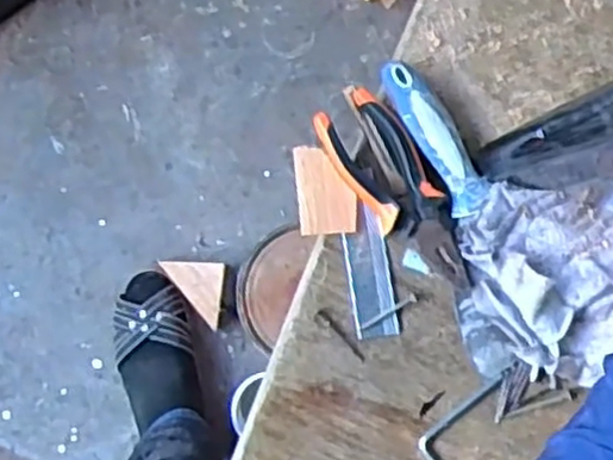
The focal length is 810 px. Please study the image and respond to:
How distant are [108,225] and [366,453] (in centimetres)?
60.4

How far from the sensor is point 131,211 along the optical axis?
108.9 centimetres

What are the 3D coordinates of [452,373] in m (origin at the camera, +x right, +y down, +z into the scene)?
(0.104, 0.102, 0.599)

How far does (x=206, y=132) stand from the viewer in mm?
1097

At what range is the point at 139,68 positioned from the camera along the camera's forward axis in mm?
1100

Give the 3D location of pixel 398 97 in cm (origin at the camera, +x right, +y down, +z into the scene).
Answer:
(6.6, -9.6, 58.3)

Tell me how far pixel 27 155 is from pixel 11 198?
64 millimetres

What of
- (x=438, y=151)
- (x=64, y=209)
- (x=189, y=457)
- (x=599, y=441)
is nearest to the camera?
(x=599, y=441)

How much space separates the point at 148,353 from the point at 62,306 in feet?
0.47

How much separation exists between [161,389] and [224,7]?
1.722ft

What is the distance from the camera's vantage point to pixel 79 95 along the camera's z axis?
109.7cm

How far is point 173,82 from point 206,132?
0.09 m

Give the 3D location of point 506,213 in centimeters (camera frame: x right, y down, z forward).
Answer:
(14.1, -1.2, 58.6)

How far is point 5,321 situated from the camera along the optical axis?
42.67 inches

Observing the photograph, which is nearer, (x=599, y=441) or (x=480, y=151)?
(x=599, y=441)

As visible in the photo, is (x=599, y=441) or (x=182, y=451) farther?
(x=182, y=451)

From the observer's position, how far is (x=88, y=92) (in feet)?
3.60

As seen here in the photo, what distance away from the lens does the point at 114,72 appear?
110.0cm

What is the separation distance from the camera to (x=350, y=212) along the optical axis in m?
0.60

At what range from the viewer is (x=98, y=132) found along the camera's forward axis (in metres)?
1.08

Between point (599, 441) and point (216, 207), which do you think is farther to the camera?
point (216, 207)

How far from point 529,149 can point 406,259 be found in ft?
0.39

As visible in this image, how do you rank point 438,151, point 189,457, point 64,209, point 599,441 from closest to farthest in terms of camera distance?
1. point 599,441
2. point 438,151
3. point 189,457
4. point 64,209
